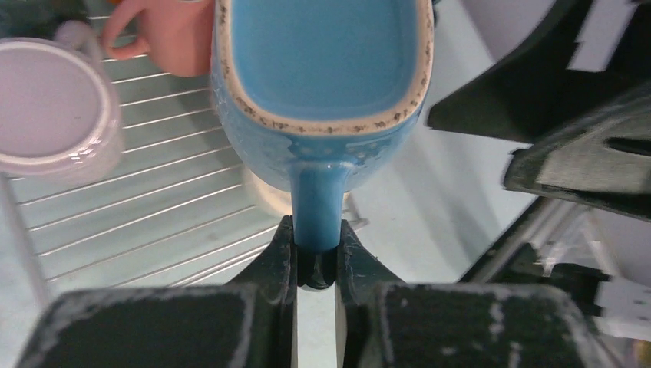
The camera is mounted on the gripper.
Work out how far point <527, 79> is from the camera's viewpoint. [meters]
0.195 m

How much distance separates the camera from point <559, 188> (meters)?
0.119 m

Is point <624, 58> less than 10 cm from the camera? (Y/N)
N

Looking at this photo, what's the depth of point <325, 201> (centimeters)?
9.1 cm

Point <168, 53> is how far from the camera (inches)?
12.1 in

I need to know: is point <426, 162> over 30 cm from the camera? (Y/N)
Y

